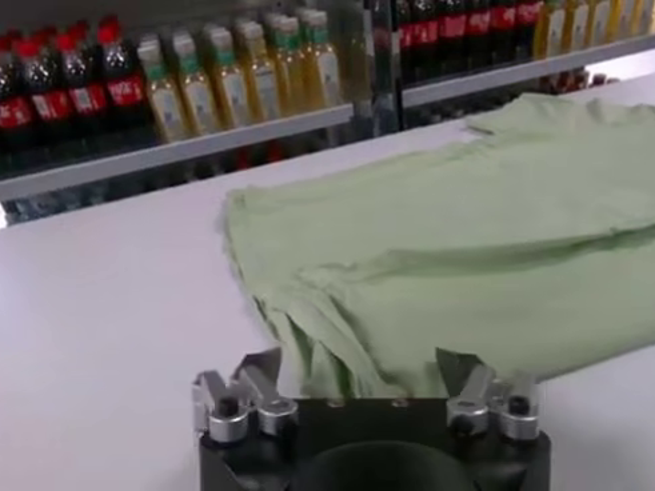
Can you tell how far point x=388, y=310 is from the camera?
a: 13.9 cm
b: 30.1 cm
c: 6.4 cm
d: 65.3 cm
b
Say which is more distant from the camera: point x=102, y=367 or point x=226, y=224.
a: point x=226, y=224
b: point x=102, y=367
a
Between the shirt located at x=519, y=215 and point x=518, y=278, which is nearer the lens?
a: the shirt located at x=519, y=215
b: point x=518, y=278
b
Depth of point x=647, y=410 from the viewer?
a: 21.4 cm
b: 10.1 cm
a
